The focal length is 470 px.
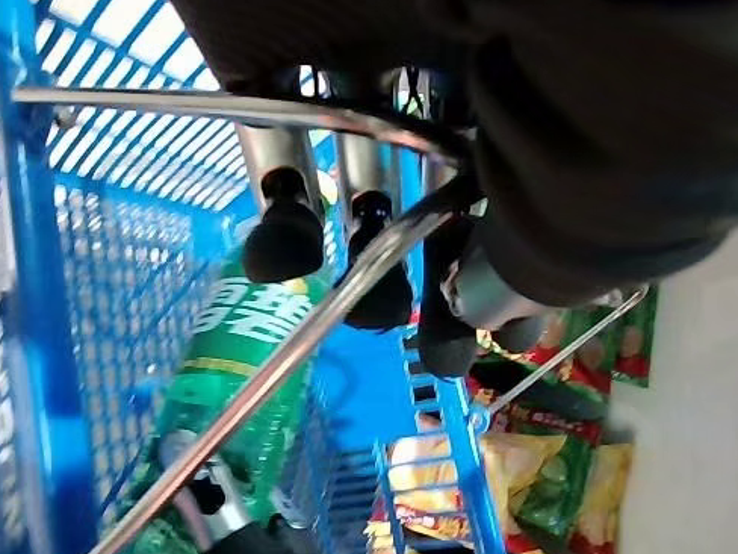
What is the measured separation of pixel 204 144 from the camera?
0.36 m

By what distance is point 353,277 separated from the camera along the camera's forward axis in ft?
0.31

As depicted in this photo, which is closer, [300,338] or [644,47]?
[644,47]

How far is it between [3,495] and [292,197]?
0.19m

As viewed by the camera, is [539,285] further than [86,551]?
No

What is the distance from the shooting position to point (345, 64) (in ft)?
0.28

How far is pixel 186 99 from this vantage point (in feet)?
0.37

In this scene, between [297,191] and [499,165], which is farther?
[297,191]

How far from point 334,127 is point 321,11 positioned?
2.8 cm

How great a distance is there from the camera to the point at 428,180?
118 millimetres

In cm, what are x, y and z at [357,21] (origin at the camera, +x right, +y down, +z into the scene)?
(-0.2, -3.7, 7.6)

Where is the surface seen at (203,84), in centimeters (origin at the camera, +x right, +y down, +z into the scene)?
(-10.5, -12.1, 32.2)

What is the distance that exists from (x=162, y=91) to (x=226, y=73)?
0.085 feet

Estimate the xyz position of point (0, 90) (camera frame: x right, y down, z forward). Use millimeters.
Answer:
(-127, -64, 175)

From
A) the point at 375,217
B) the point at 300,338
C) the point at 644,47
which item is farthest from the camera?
the point at 375,217

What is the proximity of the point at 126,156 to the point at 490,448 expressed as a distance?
1.639ft

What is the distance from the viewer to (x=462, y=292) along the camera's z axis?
0.10 metres

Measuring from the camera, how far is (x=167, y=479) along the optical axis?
11.8 cm

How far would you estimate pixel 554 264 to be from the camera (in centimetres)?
7.2

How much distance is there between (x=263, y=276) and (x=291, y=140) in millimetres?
35

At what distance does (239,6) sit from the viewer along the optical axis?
7.9cm

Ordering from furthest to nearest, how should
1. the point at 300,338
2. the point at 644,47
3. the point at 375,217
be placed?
1. the point at 375,217
2. the point at 300,338
3. the point at 644,47

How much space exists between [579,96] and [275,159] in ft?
0.28
